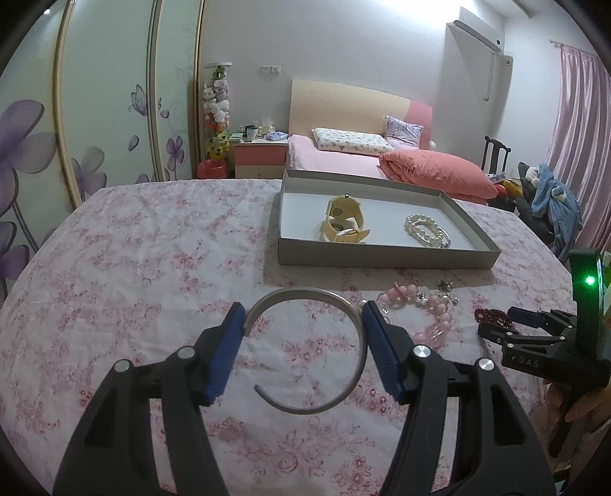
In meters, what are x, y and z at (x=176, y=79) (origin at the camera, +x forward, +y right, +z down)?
(1.196, -0.951, -1.256)

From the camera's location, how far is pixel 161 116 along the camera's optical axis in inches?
44.87

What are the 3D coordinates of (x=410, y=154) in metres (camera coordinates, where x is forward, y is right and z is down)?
(1.207, 0.622, -0.558)

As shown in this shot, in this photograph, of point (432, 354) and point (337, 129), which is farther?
point (337, 129)

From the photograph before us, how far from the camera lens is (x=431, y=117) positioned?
1.909 meters

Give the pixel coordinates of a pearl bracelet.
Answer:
[426, 228]

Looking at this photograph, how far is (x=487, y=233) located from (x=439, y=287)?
26.0 centimetres

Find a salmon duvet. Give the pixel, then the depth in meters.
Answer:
(431,171), 1.089 meters

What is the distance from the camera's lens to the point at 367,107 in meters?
1.856

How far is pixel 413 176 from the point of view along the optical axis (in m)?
1.109

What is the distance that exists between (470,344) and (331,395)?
152 millimetres

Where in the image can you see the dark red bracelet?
[490, 316]

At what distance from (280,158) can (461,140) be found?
7.110 feet

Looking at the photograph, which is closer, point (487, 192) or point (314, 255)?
point (314, 255)

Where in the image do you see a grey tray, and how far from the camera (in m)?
(382,261), 0.253 m

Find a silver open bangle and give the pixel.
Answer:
(305, 292)

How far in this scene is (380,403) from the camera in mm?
140

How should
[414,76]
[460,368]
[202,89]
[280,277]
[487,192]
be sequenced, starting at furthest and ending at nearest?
[414,76]
[202,89]
[487,192]
[280,277]
[460,368]

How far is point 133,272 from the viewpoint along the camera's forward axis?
0.701 feet

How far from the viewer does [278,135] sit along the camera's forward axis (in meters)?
1.846

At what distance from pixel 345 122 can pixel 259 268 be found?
2115 mm

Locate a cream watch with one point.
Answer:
(343,225)

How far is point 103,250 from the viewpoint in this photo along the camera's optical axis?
9.15 inches
